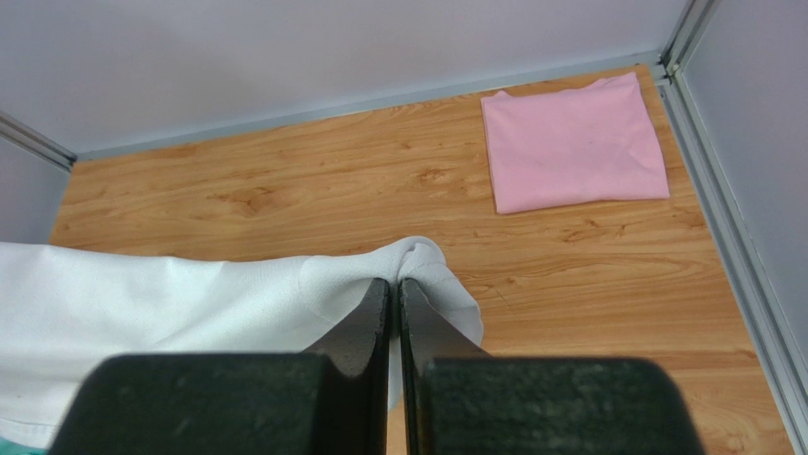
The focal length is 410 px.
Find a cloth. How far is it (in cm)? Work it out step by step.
Pixel: (573, 144)
Opposite edges: (489, 158), (655, 134)
Span in the image = √((655 - 489)² + (158 - 134)²) = 168 px
Actual span ≈ 23.0 cm
Distance from the camera = focal length × actual span / span in the image = 410 × 23.0 / 168 = 56.1 cm
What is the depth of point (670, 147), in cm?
58.4
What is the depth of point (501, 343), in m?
0.531
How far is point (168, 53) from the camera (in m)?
0.629
